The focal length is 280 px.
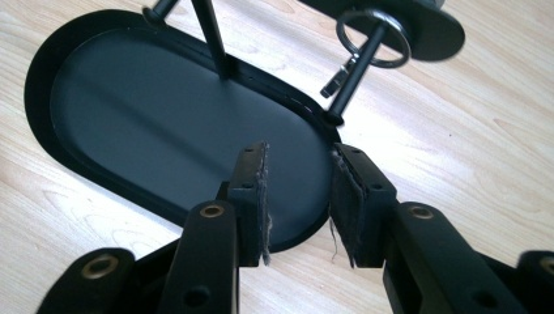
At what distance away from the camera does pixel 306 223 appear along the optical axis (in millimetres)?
273

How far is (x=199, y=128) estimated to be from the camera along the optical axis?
27.6 cm

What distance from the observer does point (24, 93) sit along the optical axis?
10.02 inches

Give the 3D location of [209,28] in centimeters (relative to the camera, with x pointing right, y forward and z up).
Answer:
(-4.6, 19.6, 9.0)

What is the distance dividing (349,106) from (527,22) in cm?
22.3

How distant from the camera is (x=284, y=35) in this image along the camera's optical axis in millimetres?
293

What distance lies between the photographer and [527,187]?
0.957 ft

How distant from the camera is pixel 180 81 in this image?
0.917 feet

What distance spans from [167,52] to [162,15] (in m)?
0.21

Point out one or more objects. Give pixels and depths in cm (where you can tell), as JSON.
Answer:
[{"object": "metal ring", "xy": [396, 58]}, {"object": "end peg", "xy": [356, 72], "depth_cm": 8.8}, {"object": "small clasp", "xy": [336, 83]}]

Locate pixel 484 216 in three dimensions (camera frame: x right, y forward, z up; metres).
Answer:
(0.212, 0.286, -0.060)

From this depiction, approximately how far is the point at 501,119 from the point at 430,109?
7.8 centimetres

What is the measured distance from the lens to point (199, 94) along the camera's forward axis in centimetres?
27.9

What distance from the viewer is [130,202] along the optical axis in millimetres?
268

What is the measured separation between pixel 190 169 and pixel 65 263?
0.467 feet

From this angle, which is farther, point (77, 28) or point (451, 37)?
point (77, 28)

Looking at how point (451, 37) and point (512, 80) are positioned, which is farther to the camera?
point (512, 80)

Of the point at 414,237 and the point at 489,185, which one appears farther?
the point at 489,185
